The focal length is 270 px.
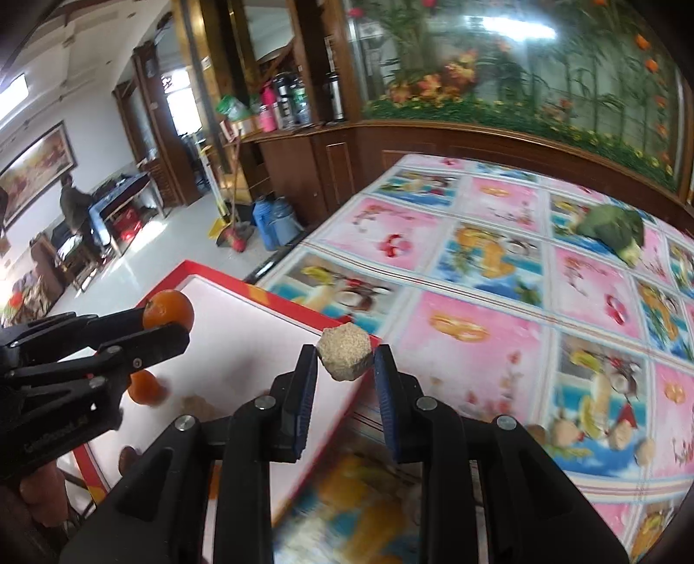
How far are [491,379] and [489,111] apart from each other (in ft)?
4.002

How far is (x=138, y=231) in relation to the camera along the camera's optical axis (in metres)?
2.876

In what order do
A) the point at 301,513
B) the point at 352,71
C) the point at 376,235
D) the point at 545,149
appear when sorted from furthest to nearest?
the point at 352,71 > the point at 545,149 > the point at 376,235 > the point at 301,513

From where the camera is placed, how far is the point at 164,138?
243.7 cm

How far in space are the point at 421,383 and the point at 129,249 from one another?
3.647 metres

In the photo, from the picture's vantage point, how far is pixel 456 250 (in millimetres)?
293

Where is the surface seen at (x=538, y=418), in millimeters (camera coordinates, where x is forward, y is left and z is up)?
(141, -145, -98)

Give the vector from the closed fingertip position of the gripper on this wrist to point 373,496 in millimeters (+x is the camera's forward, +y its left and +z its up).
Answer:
(2, -18, -98)

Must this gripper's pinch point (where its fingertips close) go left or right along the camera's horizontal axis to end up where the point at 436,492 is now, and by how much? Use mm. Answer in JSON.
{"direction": "right", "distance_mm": 19}

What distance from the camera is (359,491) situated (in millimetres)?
135

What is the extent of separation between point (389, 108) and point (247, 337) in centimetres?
131.2

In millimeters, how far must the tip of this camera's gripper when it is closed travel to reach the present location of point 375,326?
110

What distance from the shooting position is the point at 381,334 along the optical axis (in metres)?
0.228

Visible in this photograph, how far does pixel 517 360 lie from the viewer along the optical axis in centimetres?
18.0

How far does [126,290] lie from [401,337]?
2609mm

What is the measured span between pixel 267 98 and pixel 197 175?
8.170 ft

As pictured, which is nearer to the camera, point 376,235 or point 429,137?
point 376,235

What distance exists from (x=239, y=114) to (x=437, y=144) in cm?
128.9

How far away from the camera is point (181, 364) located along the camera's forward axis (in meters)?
0.213

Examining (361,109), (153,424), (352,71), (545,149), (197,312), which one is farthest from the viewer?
(361,109)

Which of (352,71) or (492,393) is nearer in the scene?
(492,393)

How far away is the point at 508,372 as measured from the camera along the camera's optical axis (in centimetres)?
17.5

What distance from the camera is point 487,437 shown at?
0.063 metres

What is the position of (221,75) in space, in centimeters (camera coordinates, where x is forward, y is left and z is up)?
(130.9, 87.2, 150.1)

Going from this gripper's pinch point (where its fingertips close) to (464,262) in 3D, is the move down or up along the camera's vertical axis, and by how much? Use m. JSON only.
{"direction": "up", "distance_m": 0.063}

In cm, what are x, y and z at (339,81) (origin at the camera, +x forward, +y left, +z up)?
(112.2, 2.1, 109.5)

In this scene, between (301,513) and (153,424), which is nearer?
(301,513)
